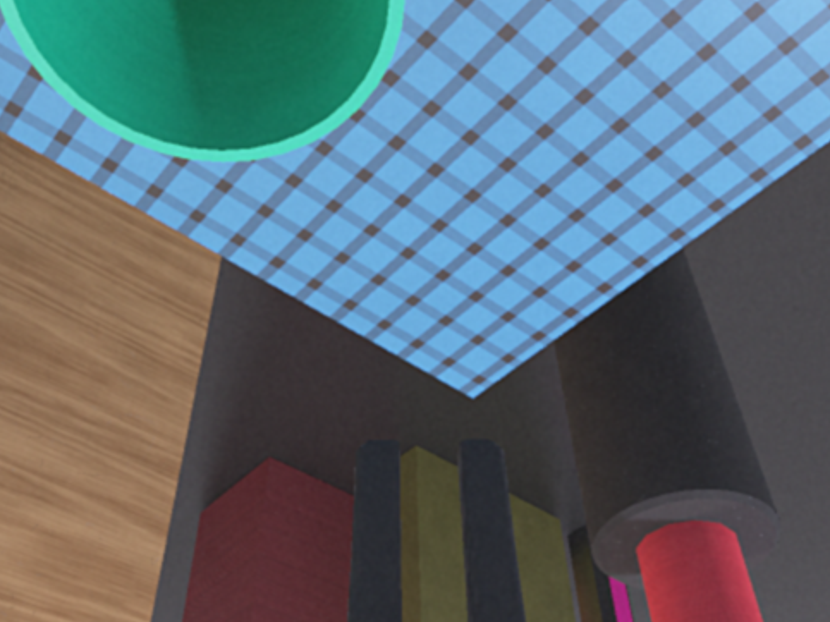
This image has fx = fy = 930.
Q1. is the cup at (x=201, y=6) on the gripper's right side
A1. no

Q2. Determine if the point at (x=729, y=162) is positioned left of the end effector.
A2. no

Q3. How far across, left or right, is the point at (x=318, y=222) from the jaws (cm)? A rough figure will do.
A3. left by 3 cm

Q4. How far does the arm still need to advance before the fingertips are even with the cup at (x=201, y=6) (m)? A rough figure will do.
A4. 0.16 m

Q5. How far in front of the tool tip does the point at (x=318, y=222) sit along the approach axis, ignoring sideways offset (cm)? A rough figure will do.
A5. 19 cm

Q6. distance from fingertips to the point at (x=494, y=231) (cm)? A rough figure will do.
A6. 23 cm

